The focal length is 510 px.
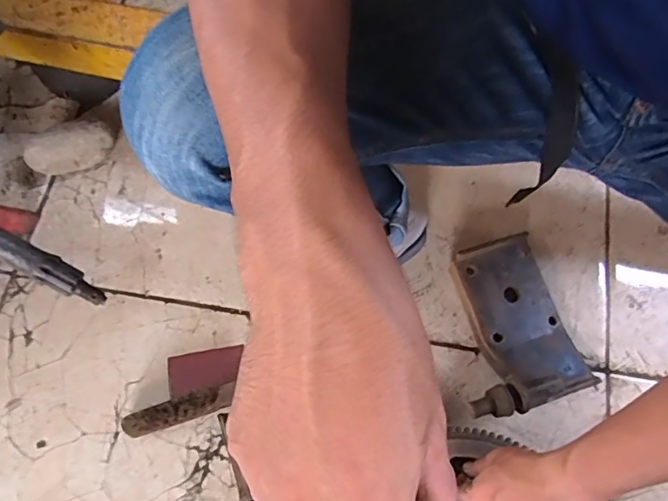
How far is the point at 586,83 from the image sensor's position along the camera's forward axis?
0.399m

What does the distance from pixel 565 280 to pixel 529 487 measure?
0.976ft

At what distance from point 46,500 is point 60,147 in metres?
0.466

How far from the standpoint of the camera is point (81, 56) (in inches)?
26.60

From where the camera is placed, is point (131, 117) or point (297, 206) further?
point (131, 117)

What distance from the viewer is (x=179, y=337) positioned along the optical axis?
26.57 inches

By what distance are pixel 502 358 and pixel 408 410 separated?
491 millimetres

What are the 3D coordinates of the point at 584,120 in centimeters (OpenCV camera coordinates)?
(20.4, -10.7, 41.4)

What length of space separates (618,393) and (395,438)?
56.5 cm

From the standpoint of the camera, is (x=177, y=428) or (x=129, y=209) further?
(x=129, y=209)

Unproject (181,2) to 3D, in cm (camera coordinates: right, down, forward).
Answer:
(-26.8, -43.7, 89.4)

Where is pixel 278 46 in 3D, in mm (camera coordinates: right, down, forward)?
(-21, -79, 195)

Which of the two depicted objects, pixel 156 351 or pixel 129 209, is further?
pixel 129 209

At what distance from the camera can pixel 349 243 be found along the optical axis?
0.536ft

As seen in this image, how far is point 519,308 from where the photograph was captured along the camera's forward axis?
2.080ft

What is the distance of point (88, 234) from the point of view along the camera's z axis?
737mm

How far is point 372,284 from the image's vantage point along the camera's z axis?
6.39 inches

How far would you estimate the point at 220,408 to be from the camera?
62.6 centimetres

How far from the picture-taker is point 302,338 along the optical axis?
0.529 ft

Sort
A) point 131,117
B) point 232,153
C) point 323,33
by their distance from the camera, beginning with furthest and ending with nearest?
point 131,117
point 323,33
point 232,153

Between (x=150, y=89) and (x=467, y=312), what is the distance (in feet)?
1.632

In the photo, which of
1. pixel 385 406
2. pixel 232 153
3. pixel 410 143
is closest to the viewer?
pixel 385 406

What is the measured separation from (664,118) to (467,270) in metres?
0.306
